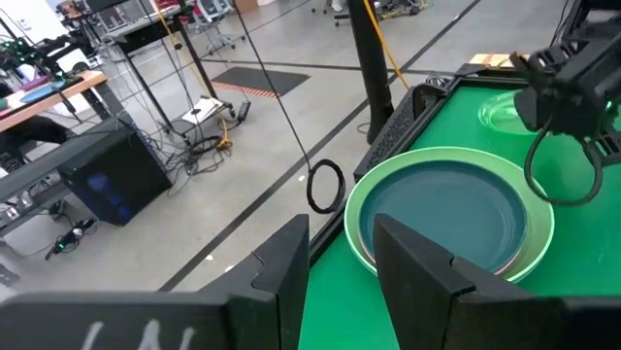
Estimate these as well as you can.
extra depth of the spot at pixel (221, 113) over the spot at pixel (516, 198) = 8.8ft
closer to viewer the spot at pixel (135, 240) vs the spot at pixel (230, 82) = The spot at pixel (135, 240)
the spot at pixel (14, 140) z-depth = 6.6ft
